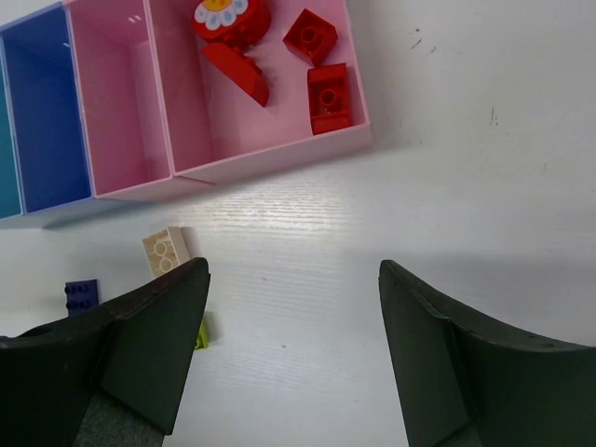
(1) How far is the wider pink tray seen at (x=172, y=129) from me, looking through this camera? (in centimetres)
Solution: 27.7cm
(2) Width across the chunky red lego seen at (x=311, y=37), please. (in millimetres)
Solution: 37mm
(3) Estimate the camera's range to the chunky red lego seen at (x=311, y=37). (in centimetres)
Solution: 29.6cm
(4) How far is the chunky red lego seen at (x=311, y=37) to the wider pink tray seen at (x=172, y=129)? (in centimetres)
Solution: 13.4cm
